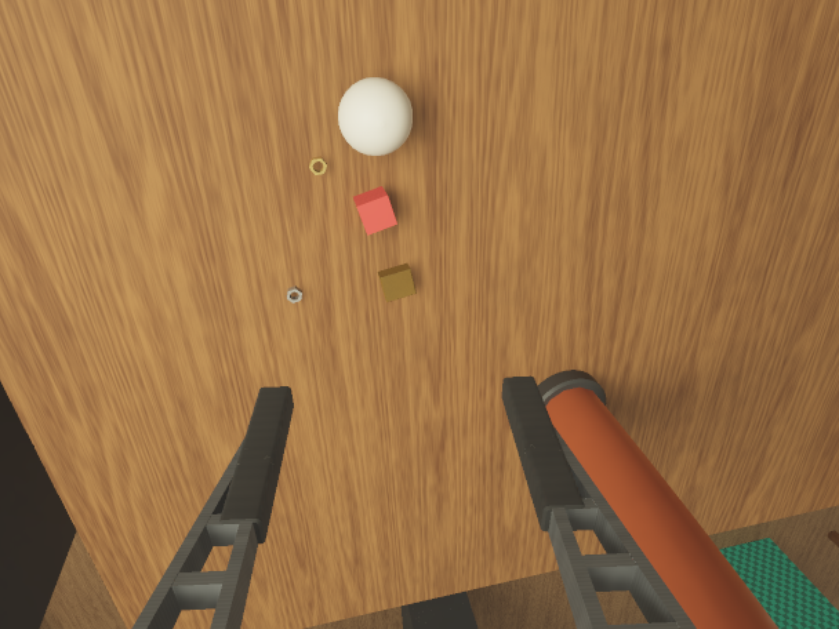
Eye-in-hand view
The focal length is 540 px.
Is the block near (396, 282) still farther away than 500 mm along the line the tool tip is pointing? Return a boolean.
False
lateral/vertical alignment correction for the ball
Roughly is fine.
Left: 8 mm and up: 8 mm
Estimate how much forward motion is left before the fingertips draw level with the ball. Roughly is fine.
293 mm
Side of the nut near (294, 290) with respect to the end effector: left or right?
Left
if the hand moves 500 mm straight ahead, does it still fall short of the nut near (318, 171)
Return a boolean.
False
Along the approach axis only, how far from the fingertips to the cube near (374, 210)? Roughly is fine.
320 mm
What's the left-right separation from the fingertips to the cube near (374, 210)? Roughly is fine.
Left: 11 mm
